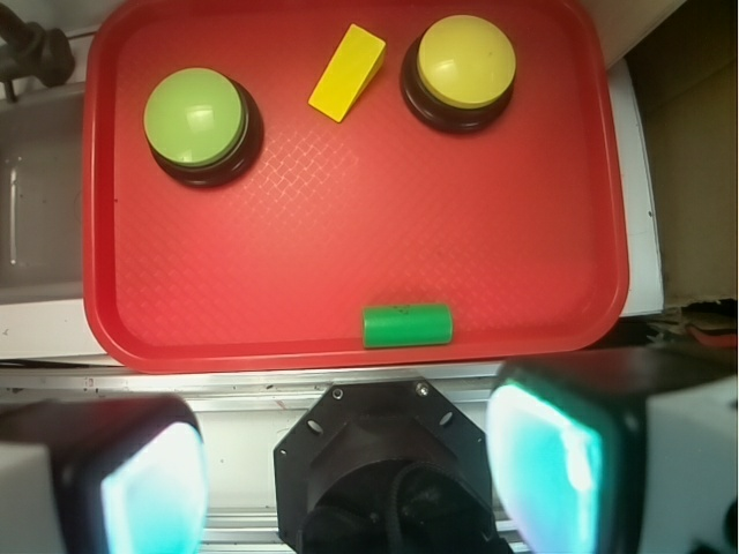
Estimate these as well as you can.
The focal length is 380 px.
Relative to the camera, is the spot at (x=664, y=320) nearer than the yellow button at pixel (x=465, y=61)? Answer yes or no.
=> No.
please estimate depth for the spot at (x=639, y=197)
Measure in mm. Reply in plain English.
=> The spot at (x=639, y=197) lies at roughly 308 mm from the camera.
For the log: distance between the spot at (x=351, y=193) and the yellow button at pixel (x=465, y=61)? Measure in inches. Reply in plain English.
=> The straight-line distance between the spot at (x=351, y=193) and the yellow button at pixel (x=465, y=61) is 4.8 in.
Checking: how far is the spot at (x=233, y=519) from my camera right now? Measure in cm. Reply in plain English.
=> The spot at (x=233, y=519) has a depth from the camera of 27.8 cm.
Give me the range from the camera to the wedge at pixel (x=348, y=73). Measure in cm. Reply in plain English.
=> The wedge at pixel (x=348, y=73) appears at a camera distance of 27.9 cm.
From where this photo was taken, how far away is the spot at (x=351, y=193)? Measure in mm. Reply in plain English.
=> From where the picture was taken, the spot at (x=351, y=193) is about 289 mm away.
